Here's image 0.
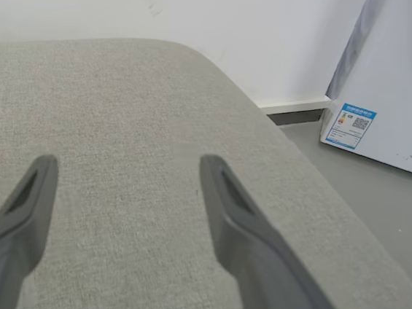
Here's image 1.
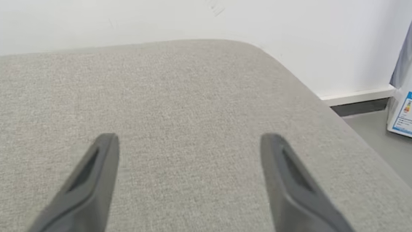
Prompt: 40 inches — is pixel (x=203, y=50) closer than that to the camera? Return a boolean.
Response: true

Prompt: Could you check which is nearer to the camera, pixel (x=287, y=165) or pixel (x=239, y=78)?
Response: It looks like pixel (x=287, y=165) is nearer.

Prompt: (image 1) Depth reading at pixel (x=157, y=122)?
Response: 13 inches from the camera.

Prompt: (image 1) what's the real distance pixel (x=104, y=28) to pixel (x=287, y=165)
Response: Approximately 25 inches.

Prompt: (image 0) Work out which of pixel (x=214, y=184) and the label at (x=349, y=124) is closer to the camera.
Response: Pixel (x=214, y=184) is closest.

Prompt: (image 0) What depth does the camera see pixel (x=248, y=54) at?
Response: Maybe 34 inches.

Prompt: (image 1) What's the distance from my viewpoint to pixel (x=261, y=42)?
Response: The depth is 32 inches.

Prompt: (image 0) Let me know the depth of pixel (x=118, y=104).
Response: 13 inches or so.

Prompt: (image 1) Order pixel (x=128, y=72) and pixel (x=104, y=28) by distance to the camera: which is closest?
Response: Pixel (x=128, y=72) is closest.

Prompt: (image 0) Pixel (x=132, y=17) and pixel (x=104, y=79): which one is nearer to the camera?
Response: Closer: pixel (x=104, y=79)

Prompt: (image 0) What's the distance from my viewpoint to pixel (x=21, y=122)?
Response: 11 inches.

